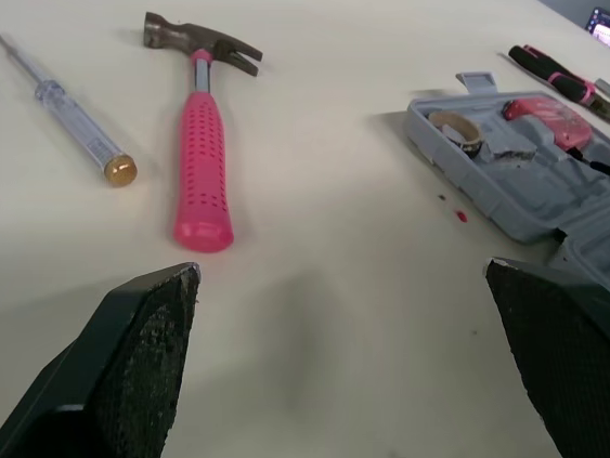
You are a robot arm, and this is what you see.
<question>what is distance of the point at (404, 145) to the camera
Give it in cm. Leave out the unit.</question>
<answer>26.7</answer>
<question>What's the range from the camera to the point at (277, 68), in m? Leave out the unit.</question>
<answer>0.282</answer>
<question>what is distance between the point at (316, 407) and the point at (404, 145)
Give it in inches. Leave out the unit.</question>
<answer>7.2</answer>
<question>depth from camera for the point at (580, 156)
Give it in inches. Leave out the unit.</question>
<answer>12.5</answer>
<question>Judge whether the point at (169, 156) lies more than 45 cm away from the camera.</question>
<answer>Nope</answer>
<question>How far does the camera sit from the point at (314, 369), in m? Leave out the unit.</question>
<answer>0.140</answer>
